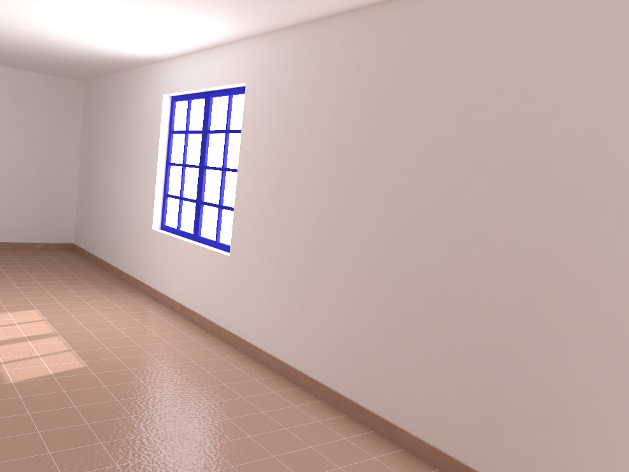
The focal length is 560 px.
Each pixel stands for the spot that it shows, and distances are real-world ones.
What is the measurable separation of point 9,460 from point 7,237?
244 inches

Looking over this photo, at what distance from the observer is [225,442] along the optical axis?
2.96 m

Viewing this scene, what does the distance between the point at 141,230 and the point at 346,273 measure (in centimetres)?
353

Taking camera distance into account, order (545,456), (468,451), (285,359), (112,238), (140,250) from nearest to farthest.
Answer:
(545,456)
(468,451)
(285,359)
(140,250)
(112,238)

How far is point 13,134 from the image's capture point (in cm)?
779

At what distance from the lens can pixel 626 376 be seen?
2218 mm

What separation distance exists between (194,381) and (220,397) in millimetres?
306

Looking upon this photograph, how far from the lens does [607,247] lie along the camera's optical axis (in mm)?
2289

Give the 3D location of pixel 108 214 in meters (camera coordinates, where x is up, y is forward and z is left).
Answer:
(0.27, 7.24, 2.65)

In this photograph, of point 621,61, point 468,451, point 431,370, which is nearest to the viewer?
point 621,61

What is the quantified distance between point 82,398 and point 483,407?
225cm

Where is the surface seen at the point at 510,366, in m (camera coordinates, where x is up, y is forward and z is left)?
(-0.60, 2.62, -0.91)

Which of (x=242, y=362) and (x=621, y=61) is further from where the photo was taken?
(x=242, y=362)

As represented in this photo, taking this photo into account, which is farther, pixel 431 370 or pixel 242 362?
pixel 242 362

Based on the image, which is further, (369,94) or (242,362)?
(242,362)

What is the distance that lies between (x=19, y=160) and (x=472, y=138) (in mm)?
7083

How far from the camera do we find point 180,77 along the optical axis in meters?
5.60

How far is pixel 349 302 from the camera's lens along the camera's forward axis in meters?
3.51

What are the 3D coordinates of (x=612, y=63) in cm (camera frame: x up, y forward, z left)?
(70, 229, -121)

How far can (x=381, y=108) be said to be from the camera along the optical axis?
334 cm

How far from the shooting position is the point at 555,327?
2453 mm

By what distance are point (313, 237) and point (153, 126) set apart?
3.13 metres

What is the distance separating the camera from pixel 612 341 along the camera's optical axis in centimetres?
226
